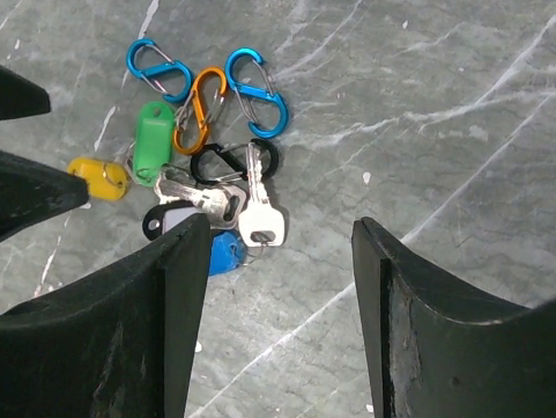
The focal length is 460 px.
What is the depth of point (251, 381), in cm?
23.4
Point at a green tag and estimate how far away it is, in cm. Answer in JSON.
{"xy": [155, 125], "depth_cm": 26.0}
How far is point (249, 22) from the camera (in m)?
0.248
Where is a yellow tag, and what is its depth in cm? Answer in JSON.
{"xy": [106, 177], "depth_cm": 27.1}
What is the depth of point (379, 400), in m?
0.097
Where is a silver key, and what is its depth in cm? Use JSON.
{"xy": [260, 222], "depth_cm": 23.4}
